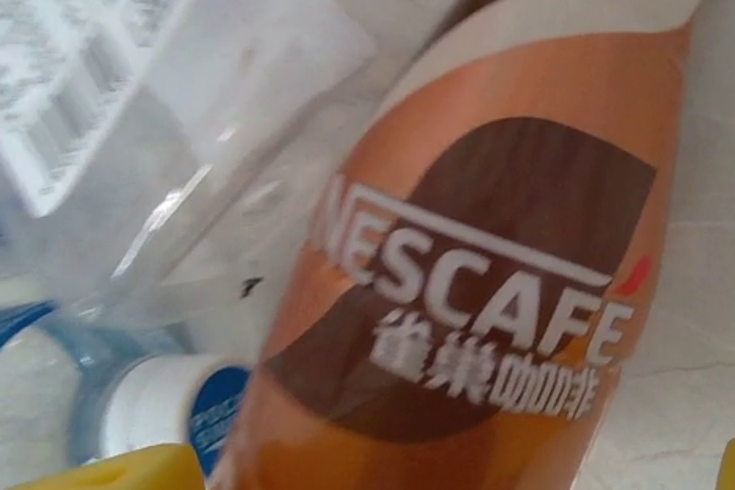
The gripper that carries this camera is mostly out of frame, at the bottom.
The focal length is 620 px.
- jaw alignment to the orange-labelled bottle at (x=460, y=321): 0.0 centimeters right / 2.9 centimeters up
